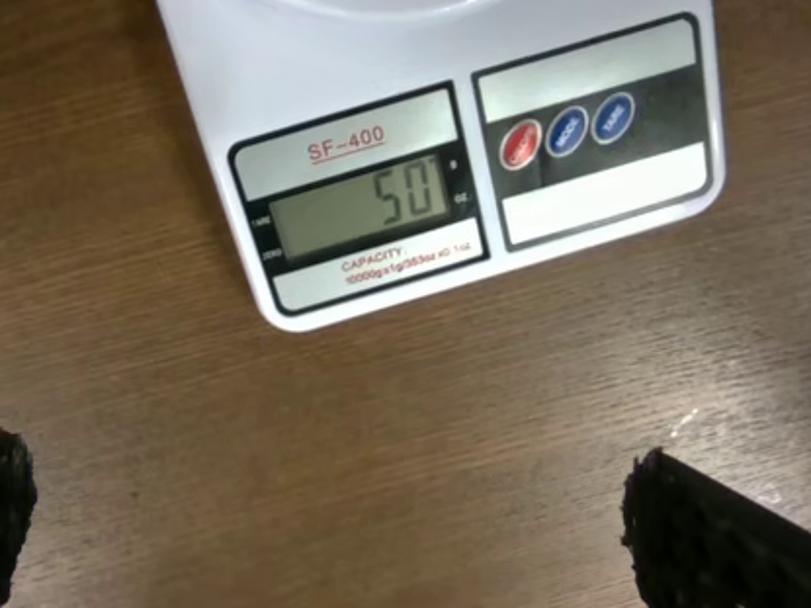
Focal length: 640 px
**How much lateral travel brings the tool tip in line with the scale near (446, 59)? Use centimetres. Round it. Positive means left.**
-3

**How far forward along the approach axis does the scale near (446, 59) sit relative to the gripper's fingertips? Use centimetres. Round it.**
12

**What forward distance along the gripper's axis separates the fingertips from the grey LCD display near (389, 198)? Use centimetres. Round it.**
11

